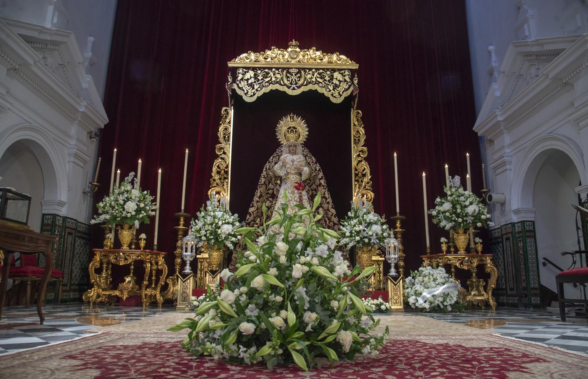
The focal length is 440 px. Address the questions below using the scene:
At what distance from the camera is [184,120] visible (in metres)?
8.26

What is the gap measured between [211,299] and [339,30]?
7834mm

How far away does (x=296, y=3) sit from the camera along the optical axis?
916 cm

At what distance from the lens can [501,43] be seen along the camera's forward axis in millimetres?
8320

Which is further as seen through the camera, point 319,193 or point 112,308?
point 112,308

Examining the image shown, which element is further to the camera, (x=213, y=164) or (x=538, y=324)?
(x=213, y=164)

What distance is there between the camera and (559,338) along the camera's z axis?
3.33 m

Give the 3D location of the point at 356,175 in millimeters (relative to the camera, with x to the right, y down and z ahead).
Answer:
(1136, -256, 7969)

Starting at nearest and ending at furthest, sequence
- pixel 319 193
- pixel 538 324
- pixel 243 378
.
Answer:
1. pixel 243 378
2. pixel 319 193
3. pixel 538 324

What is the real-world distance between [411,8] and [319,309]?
8686 mm

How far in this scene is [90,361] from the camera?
2.12 m

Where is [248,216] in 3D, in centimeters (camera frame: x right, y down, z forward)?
(-75, 44, 718)

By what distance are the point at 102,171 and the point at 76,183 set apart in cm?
66

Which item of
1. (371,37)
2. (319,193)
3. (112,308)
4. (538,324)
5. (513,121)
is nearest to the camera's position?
(319,193)

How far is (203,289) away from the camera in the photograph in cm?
624

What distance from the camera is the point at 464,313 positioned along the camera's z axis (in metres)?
6.02

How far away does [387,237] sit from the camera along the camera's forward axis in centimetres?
666

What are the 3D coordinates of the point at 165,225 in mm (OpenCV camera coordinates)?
(-2269, 633, 7711)

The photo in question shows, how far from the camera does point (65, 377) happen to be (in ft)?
5.80

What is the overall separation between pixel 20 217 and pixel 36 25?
3.85m

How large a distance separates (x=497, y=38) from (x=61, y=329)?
8620mm

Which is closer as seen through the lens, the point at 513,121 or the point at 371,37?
the point at 513,121

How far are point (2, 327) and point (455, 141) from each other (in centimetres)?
763
